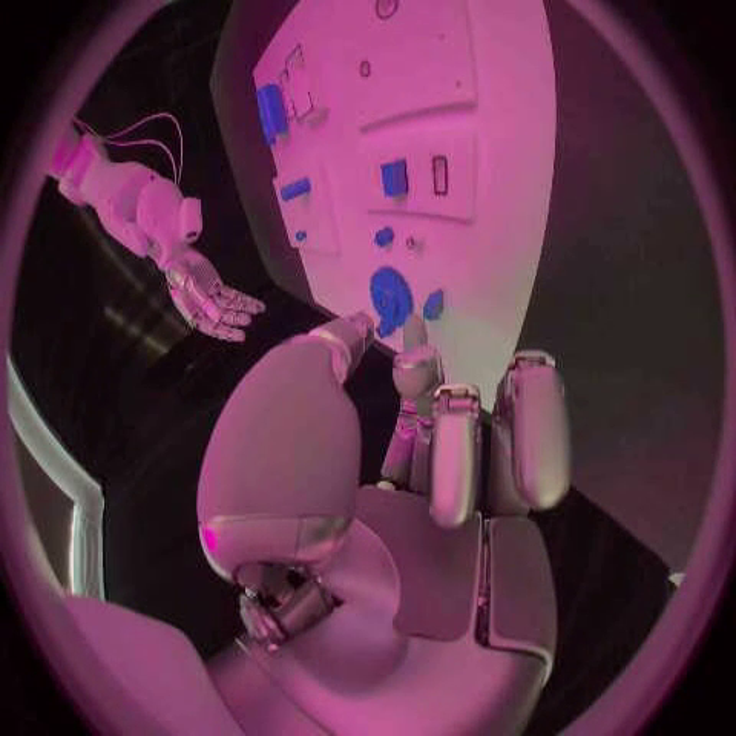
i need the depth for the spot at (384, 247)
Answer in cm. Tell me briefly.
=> The camera is separated from the spot at (384, 247) by 21.5 cm.
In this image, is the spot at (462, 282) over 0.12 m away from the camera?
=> yep
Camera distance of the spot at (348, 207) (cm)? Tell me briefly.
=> From the lens, the spot at (348, 207) is about 21.4 cm away.
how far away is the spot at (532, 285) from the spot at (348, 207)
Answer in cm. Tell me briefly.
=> A string stretched from the spot at (348, 207) to the spot at (532, 285) would measure 20.1 cm.
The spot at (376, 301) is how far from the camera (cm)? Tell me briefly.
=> In camera coordinates, the spot at (376, 301) has a depth of 24.5 cm.
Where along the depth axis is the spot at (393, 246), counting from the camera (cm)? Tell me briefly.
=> The depth of the spot at (393, 246) is 20.5 cm.
